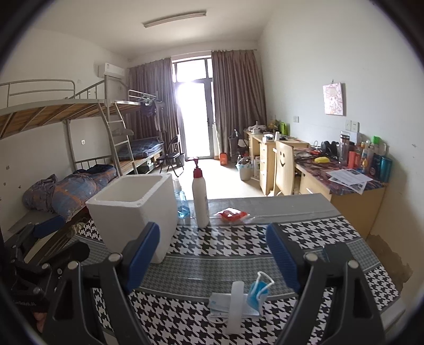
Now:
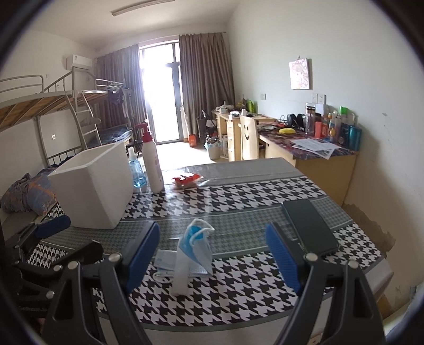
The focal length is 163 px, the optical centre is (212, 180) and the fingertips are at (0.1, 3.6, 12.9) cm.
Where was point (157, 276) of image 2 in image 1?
[211, 317]
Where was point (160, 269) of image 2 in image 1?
[213, 311]
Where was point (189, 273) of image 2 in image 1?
[242, 315]
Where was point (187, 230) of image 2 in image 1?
[254, 285]
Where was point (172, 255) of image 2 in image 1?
[226, 298]
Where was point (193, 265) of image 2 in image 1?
[247, 309]
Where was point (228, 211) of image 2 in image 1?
[275, 253]
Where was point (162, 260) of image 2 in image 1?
[216, 303]
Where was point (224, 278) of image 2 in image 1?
[272, 318]
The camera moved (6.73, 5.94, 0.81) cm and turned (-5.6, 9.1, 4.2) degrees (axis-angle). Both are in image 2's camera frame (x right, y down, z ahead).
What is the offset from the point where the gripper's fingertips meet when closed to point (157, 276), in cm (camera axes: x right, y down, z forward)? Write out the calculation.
In image 1: (211, 317)
Lens distortion: too large to triangulate
Depth by eye ≈ 21.9 cm
Right of the camera ≈ -8.8 cm
Down from the camera ≈ 15.4 cm
From the fingertips = (right, down, depth) - fingertips = (-8.8, 15.4, 21.9) - (0.1, 3.6, 12.9) = (-8.9, 11.8, 9.0) cm
Would the fingertips close on that exact spot? no
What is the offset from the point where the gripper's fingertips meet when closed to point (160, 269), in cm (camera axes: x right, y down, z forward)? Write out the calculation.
In image 1: (213, 311)
Lens distortion: too large to triangulate
Depth by eye ≈ 22.9 cm
Right of the camera ≈ -8.6 cm
Down from the camera ≈ 14.6 cm
From the fingertips = (right, down, depth) - fingertips = (-8.6, 14.6, 22.9) - (0.1, 3.6, 12.9) = (-8.7, 11.0, 10.0) cm
Would the fingertips close on that exact spot? no
